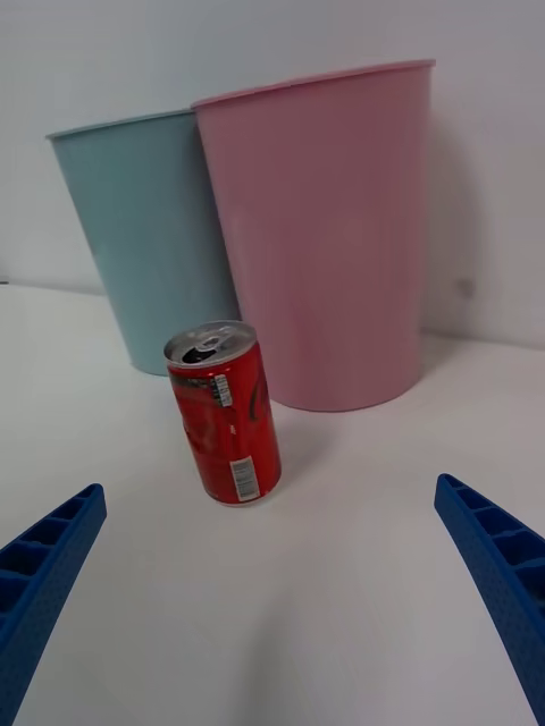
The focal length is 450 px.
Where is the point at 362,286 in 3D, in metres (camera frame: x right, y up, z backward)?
(0.063, 0.053, -0.297)

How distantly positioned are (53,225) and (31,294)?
155 millimetres

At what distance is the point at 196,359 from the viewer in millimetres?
233

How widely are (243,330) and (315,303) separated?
73mm

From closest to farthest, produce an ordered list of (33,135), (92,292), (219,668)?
(219,668)
(33,135)
(92,292)

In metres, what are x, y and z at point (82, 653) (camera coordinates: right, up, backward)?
(-0.088, -0.136, -0.209)

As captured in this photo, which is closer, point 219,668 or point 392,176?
point 219,668

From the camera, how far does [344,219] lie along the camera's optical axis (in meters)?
0.275

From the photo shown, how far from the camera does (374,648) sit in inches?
7.51

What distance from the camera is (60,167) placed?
0.369 meters

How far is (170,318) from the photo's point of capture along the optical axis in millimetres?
404

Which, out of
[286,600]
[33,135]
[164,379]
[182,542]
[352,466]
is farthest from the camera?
[33,135]

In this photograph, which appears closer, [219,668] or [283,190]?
[219,668]

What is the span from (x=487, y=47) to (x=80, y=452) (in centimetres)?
42.3

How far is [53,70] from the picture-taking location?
0.543 m

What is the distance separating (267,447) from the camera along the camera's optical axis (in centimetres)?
26.5

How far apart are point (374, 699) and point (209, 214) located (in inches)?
13.41

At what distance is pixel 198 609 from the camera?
21.9 centimetres

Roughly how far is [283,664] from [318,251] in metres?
0.225

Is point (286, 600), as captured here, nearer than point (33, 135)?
Yes

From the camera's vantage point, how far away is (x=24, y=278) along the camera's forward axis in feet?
2.749

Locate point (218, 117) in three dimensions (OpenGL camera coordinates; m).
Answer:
(-0.030, 0.150, -0.267)

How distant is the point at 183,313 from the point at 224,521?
0.201m
